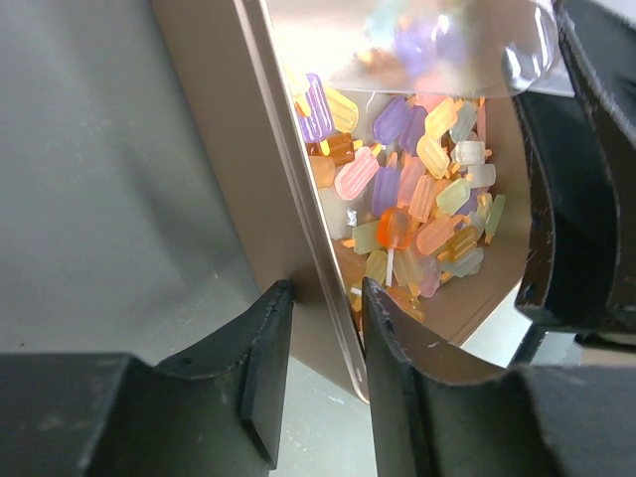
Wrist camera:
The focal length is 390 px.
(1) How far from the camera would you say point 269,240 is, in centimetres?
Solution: 13
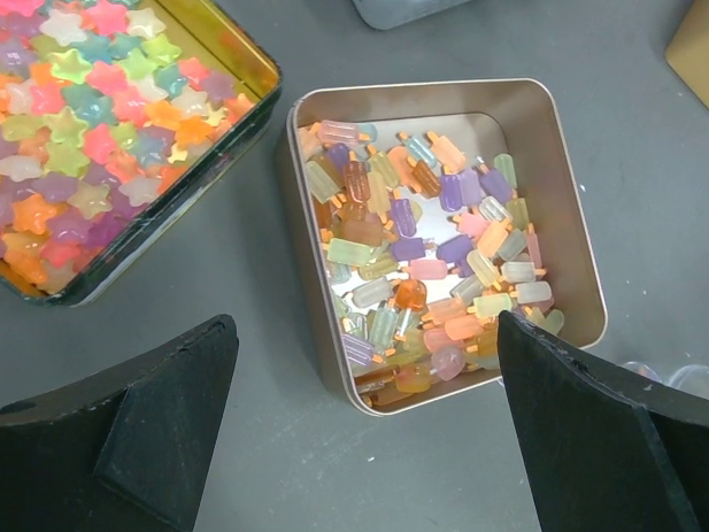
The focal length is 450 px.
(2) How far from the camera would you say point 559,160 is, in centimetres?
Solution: 30
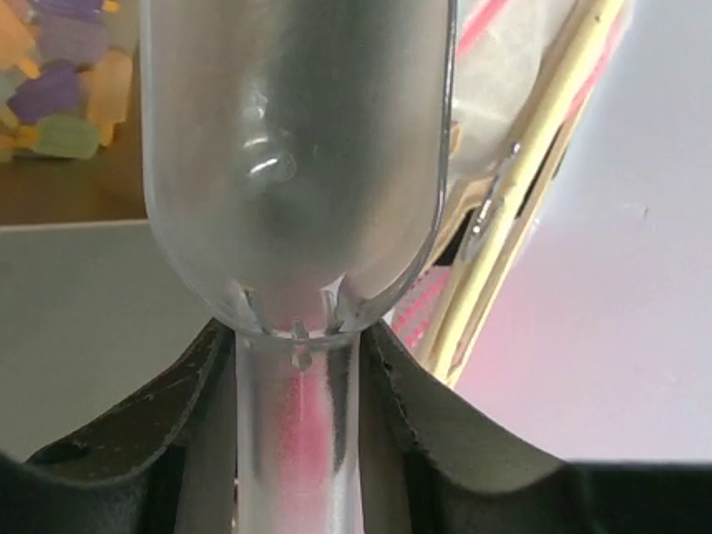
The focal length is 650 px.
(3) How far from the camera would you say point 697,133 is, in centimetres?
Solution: 45
